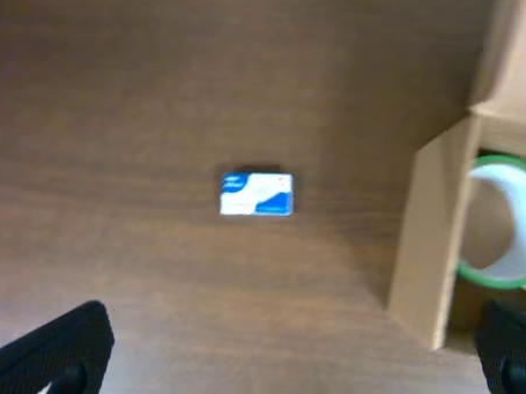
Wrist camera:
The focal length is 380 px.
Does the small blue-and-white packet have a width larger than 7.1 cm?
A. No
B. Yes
A. No

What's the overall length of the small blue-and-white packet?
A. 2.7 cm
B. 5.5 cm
B. 5.5 cm

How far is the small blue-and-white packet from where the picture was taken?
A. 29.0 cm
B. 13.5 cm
A. 29.0 cm

